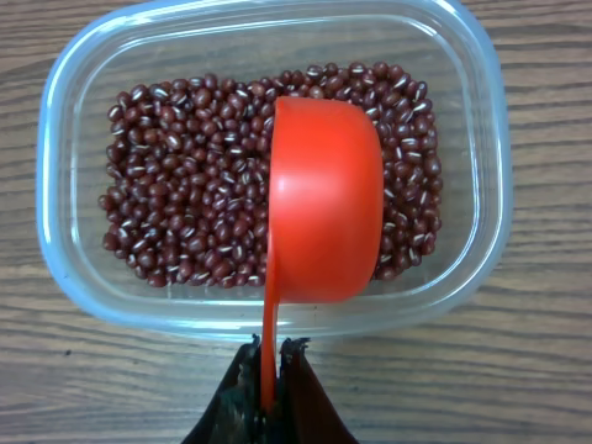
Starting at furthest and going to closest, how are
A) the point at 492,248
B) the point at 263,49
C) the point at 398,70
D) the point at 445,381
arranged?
1. the point at 263,49
2. the point at 445,381
3. the point at 398,70
4. the point at 492,248

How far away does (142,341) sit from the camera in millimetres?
203

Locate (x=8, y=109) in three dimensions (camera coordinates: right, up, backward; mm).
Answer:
(-165, 65, -222)

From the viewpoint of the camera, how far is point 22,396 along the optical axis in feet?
0.68

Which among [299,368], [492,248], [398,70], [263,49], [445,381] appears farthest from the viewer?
[263,49]

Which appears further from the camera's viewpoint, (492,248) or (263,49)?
(263,49)

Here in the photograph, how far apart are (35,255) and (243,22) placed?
0.17 meters

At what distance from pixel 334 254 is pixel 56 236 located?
10.0cm

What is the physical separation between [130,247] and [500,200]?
139 mm

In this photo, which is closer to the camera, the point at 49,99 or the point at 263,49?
the point at 49,99

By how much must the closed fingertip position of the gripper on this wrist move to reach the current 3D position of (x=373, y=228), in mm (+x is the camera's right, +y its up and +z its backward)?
(22, 33, -1)

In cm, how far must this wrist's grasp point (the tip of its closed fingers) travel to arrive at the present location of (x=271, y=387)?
2.2

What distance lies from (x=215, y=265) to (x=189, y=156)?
47mm

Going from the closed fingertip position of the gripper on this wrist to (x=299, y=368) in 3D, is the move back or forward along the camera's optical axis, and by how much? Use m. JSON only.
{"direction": "back", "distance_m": 0.017}

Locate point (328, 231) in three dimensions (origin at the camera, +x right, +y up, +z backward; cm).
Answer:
(0.7, -0.2, -9.1)

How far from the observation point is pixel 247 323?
0.13m

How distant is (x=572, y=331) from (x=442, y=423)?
0.07 metres

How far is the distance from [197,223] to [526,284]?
0.498ft

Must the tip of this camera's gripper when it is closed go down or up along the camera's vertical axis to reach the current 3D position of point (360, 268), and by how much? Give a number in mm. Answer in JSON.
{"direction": "up", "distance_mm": 23}

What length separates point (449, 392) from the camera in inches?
7.40

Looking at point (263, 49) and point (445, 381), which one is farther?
point (263, 49)

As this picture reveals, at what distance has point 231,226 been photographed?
0.16 m

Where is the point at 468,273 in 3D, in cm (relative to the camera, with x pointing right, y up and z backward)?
(5.2, -1.5, -12.2)

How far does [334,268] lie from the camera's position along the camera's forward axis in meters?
0.10

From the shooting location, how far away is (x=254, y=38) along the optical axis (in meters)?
0.21

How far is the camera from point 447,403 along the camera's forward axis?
0.616 ft

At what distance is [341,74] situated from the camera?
0.17 metres
